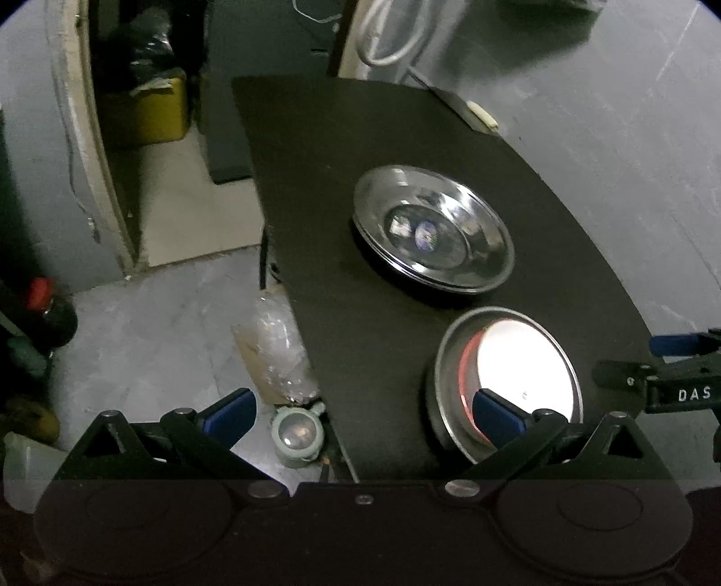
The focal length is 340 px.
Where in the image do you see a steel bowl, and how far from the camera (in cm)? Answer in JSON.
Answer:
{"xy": [505, 383], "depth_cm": 18.5}

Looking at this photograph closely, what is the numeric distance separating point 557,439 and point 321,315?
0.20 meters

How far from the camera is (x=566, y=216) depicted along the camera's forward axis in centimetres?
46.3

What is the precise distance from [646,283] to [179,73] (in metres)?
1.85

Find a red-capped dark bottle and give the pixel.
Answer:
(45, 311)

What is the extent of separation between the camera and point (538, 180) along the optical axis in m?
0.50

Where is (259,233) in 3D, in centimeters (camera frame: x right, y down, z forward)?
(-40.5, -29.7, 123.6)

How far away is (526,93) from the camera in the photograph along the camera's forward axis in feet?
1.56

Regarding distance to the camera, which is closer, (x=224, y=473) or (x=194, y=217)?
(x=224, y=473)

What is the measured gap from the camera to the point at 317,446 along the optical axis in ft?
2.26

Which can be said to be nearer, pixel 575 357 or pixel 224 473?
pixel 224 473

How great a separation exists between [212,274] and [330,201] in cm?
91.4

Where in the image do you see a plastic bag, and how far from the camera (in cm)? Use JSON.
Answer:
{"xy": [275, 347], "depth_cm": 63.7}

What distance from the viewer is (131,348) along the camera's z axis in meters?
0.87

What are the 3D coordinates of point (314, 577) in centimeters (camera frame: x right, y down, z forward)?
(-0.7, 3.8, 3.7)

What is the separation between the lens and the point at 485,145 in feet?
1.68

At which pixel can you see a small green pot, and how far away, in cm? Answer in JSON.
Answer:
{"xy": [298, 435], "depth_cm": 69.3}

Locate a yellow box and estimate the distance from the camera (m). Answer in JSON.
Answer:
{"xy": [153, 113], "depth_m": 1.194}

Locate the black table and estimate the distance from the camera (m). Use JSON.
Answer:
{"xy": [325, 189], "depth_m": 0.331}

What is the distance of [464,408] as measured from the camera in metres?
0.17

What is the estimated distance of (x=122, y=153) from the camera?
1277 mm

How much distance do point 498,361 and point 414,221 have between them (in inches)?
7.07

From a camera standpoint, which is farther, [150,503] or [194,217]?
[194,217]
